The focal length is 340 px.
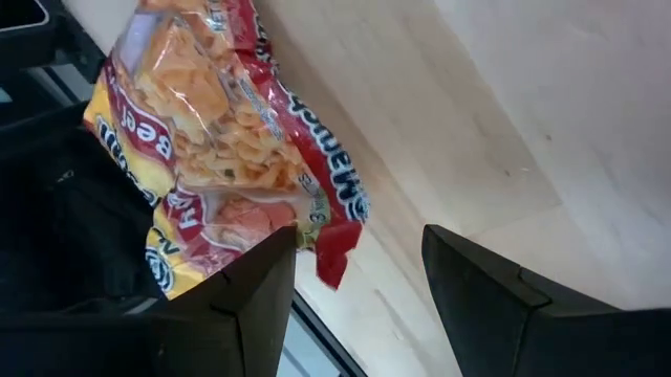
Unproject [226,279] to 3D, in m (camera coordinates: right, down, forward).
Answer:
(-0.022, 0.019, 0.071)

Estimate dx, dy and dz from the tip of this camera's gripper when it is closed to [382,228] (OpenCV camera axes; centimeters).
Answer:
(1.1, 0.0, 3.9)

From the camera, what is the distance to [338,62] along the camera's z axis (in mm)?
121

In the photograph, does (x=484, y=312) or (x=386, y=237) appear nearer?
(x=484, y=312)

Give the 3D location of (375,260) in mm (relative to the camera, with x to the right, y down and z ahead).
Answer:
(20, 34, 160)

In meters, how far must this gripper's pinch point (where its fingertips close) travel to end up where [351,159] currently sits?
0.04

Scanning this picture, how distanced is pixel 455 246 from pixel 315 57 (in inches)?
3.19

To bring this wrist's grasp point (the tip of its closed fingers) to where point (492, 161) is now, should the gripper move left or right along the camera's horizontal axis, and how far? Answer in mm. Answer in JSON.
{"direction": "right", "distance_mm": 42}

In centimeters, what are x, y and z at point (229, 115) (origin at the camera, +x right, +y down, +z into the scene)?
(-3.3, -2.3, 10.9)

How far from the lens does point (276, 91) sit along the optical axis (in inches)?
4.18

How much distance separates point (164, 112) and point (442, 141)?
9.5 centimetres

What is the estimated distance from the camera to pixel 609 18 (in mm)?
82

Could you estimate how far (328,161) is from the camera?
0.349ft

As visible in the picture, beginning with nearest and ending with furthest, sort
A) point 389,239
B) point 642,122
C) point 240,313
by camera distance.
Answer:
1. point 240,313
2. point 642,122
3. point 389,239

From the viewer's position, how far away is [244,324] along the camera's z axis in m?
0.06

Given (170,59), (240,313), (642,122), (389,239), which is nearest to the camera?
(240,313)

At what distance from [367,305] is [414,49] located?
127mm

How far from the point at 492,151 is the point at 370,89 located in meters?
0.05

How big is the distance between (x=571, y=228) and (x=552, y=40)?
0.06 meters

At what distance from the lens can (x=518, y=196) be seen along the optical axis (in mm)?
114

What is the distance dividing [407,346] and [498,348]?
0.387 feet

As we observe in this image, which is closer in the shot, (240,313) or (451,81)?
(240,313)

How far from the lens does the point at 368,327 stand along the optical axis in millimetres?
187

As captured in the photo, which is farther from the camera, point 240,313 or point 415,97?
point 415,97

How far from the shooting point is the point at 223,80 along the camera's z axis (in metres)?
0.11

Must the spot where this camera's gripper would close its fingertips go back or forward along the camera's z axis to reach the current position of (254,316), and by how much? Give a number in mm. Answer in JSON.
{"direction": "back", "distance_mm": 42}

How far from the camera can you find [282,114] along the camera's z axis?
0.346ft
